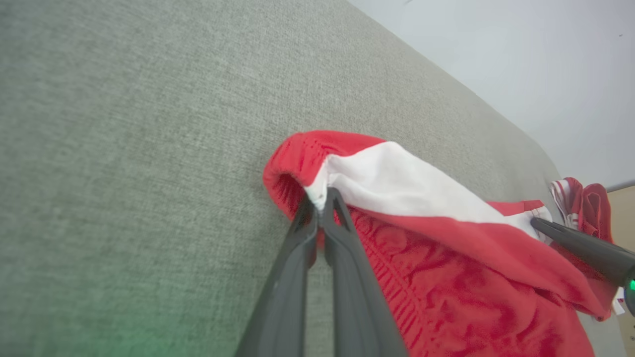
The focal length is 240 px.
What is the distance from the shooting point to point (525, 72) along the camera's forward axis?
0.498 meters

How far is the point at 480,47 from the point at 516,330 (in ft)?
1.710

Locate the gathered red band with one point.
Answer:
(322, 199)

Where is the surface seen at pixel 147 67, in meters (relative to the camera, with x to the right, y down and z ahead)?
(-0.072, -0.051, 0.098)

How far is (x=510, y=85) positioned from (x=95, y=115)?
711 millimetres

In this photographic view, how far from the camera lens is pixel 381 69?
0.207m

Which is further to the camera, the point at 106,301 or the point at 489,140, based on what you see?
the point at 489,140

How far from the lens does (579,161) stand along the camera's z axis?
0.773m

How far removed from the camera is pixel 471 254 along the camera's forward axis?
0.134 m

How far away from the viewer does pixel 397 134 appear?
0.177 m

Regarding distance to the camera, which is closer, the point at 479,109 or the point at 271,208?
the point at 271,208

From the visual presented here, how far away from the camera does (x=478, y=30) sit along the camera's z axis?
426 mm

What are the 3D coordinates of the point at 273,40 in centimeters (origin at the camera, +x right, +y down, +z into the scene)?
(-2.8, -9.1, 14.5)

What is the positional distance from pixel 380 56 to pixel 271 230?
200mm

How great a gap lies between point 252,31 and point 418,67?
204mm

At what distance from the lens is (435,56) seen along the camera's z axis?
1.556 feet

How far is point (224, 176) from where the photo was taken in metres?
0.099

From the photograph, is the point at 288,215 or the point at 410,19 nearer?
the point at 288,215
